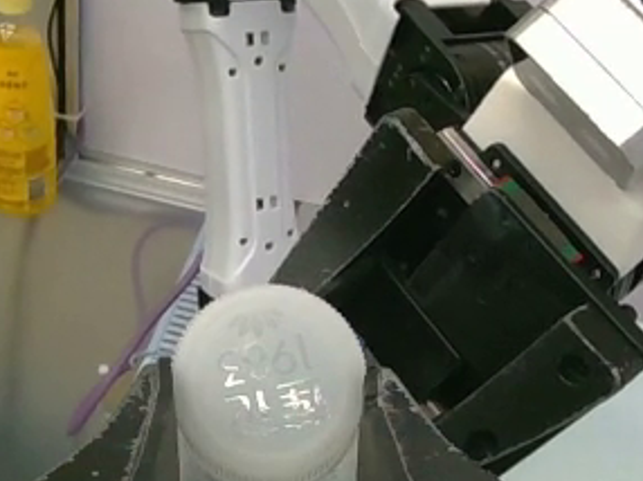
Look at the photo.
**Question:** Which of pixel [385, 210] and pixel [587, 50] is at the front, depth-wise? Reply in plain English.
**Answer:** Between pixel [587, 50] and pixel [385, 210], the nearer to the camera turns out to be pixel [587, 50].

**Question:** Which is more close to camera, pixel [520, 228] or pixel [41, 131]? Reply in plain English.
**Answer:** Looking at pixel [520, 228] and pixel [41, 131], the camera sits closer to pixel [520, 228].

**Question:** I need the actual distance from pixel [86, 338] to pixel [587, 50], not the on-screen one. (Unit: centimetres) Reply in plain English.
**Answer:** Going straight from pixel [86, 338] to pixel [587, 50] covers 62.3 cm.

**Question:** I wonder if pixel [149, 162] is further away from the camera than pixel [86, 338]. Yes or no?
**Answer:** Yes.

**Question:** Tell me the distance from the camera to pixel [138, 212]. (Unit: centimetres) Reply in plain English.
**Answer:** The estimated depth of pixel [138, 212] from the camera is 89.6 cm.

**Question:** How far is pixel [41, 131] away from pixel [385, 210]? (Unit: centimetres) Reply in plain English.
**Answer:** A string stretched from pixel [41, 131] to pixel [385, 210] would measure 63.1 cm.

**Question:** How far apart, point to point, are pixel [149, 162] and pixel [138, 212]? (Unit: centimetres) Reply in plain English.
**Answer:** The direct distance between pixel [149, 162] and pixel [138, 212] works out to 7.5 cm.

